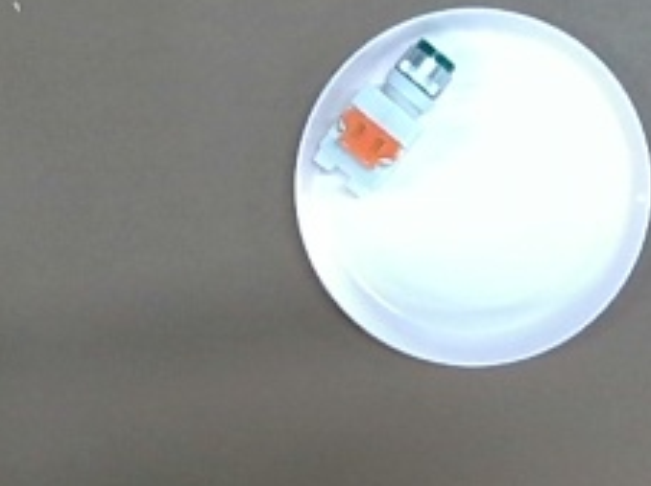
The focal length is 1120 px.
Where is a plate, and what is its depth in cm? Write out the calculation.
Pixel: (517, 240)
Opposite edges: (473, 10), (473, 366)
Apparent size = 366 - 10 = 356 px
True size ~ 18.5 cm
Depth = focal length * true size / apparent size = 1120 * 18.5 / 356 = 58.2 cm
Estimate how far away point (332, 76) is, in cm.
58.4
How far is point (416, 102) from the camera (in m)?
0.560
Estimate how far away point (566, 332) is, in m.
0.590
